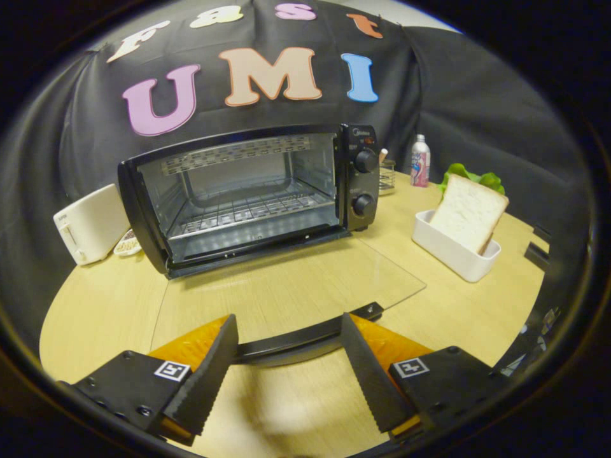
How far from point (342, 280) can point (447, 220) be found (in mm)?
205

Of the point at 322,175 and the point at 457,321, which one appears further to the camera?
the point at 322,175

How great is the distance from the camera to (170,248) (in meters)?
0.246

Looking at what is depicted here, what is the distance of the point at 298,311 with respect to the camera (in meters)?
0.221

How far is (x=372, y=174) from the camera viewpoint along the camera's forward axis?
30.3 cm

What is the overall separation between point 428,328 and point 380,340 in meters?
0.126

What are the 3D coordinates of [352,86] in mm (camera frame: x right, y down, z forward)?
(207, -683, 657)

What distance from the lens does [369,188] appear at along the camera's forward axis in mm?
316

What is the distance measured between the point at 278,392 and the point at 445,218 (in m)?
0.349

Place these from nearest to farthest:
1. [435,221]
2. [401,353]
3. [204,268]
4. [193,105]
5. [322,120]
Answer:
[401,353] < [204,268] < [435,221] < [193,105] < [322,120]

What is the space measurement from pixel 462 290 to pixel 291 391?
246 millimetres

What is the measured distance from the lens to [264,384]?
13.4cm

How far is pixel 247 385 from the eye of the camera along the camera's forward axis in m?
0.132

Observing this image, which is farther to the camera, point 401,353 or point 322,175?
point 322,175

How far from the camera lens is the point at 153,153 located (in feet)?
0.554

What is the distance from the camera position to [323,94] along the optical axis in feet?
2.122

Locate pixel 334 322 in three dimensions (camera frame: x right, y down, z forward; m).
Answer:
(0.027, 0.095, 0.169)

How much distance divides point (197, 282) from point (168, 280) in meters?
0.046

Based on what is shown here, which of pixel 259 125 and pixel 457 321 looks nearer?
pixel 457 321

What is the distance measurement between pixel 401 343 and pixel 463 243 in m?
0.238

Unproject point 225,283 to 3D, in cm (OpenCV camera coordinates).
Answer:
(-11.4, 8.9, 27.3)

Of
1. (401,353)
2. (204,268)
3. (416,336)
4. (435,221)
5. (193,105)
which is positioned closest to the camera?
(401,353)

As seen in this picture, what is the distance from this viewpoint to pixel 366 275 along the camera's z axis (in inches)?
10.48
